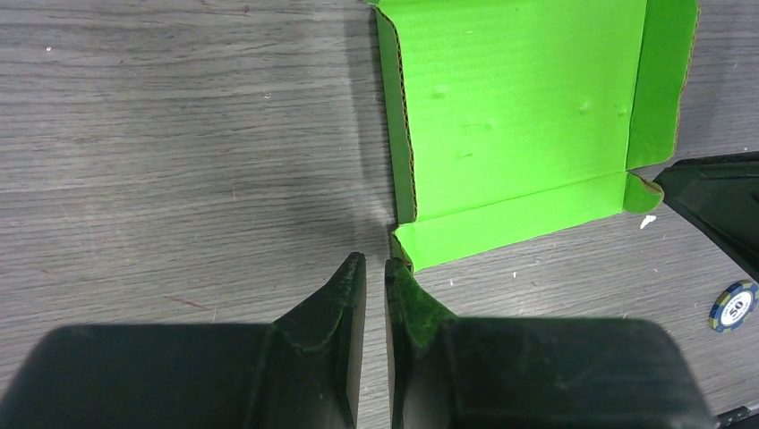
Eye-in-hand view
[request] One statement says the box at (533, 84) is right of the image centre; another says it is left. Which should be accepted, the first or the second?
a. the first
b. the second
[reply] a
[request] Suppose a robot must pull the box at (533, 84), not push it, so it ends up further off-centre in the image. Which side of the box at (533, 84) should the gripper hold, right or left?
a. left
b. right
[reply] b
